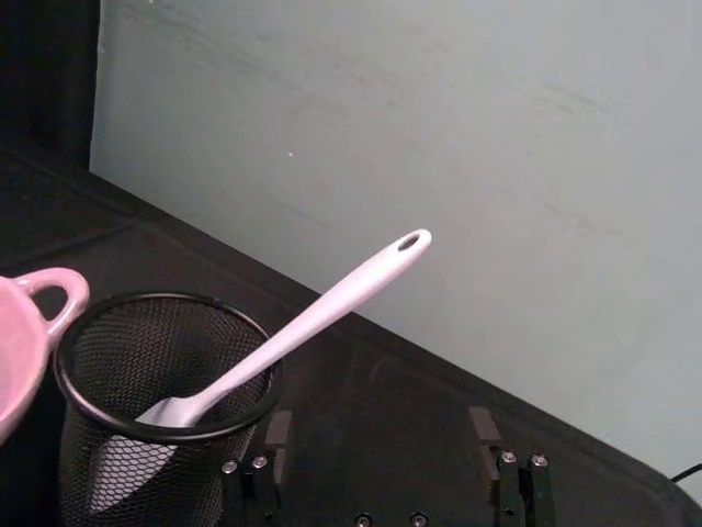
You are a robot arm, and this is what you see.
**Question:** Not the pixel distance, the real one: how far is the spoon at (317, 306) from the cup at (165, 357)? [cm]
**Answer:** 9.0 cm

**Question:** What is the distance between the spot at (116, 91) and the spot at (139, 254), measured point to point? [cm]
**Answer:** 58.0 cm

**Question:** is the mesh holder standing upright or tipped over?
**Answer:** standing upright

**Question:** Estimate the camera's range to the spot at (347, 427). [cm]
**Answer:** 32.0 cm

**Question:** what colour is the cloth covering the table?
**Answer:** the cloth on the table is black.

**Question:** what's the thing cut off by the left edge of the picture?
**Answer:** a pink cup or bowl with a handle

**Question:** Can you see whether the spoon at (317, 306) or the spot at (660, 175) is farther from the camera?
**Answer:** the spot at (660, 175)

